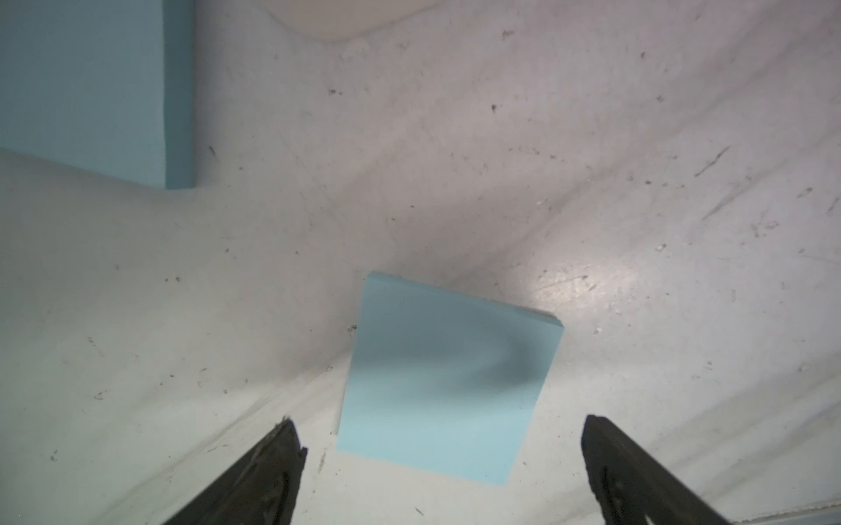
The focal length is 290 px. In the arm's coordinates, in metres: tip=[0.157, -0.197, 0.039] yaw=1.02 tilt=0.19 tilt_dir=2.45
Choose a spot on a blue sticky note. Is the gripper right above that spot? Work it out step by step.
Blue sticky note: pixel (451, 359)
Spot straight below the gripper: (432, 377)
Error right in the image ≈ 0.008 m
Error up in the image ≈ 0.008 m
Image right, in the arm's axes = (cos(yaw), sin(yaw)) = (cos(1.02), sin(1.02)) = (0.523, 0.852)
Image up, in the arm's axes = (-sin(yaw), cos(yaw)) = (-0.852, 0.523)
Move = error right × image right + error up × image up = 0.008 × (0.523, 0.852) + 0.008 × (-0.852, 0.523) = (-0.003, 0.011) m
Target = tip + move = (0.157, -0.197) + (-0.003, 0.011) = (0.154, -0.186) m
Distance to move = √((-0.003)² + 0.011²) = 0.011 m
Lined up (within 0.02 m)? 0.011 < 0.02, so yes
